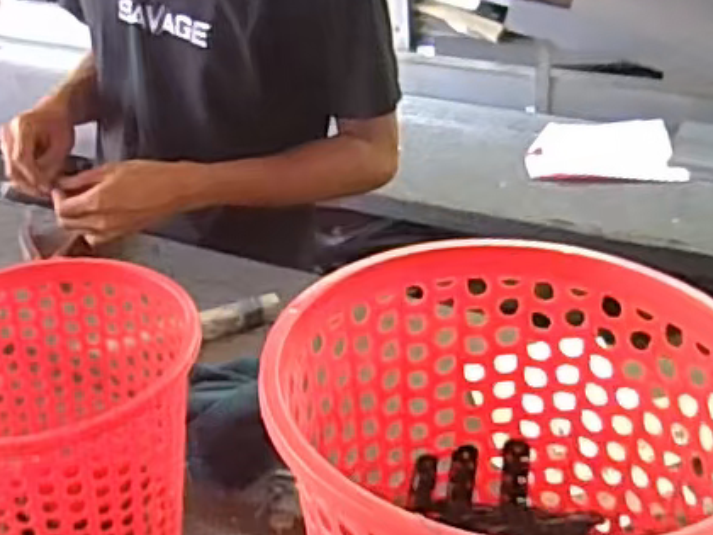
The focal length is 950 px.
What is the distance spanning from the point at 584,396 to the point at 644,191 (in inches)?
40.36

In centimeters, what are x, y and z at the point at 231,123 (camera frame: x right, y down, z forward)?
(-14.7, -16.9, 110.1)

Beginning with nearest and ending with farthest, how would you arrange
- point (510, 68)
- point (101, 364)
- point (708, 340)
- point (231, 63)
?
1. point (708, 340)
2. point (101, 364)
3. point (231, 63)
4. point (510, 68)

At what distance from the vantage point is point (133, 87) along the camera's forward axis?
1.145 metres

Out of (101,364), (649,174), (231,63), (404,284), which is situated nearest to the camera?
(404,284)

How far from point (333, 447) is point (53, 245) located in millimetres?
718

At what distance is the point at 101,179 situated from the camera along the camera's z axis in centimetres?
103.9

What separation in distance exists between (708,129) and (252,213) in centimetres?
94.5

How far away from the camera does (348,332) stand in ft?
1.886

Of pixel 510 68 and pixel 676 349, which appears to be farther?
pixel 510 68

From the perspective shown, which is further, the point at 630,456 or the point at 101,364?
the point at 101,364

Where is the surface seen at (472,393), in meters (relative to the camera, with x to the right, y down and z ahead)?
(0.075, 0.081, 0.647)

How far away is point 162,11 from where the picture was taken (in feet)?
3.562

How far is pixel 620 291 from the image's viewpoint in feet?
1.898

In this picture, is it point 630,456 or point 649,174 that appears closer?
point 630,456

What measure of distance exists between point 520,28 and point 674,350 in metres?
1.470

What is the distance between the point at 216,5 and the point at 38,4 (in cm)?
169.8

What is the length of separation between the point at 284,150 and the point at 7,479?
2.144 ft

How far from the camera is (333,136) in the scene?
3.793ft

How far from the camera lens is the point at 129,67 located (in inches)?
44.79

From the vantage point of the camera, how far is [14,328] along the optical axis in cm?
70.6

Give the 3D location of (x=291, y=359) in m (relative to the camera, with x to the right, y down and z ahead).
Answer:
(-0.035, 0.048, 0.510)

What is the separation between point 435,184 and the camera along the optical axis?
1.647 meters
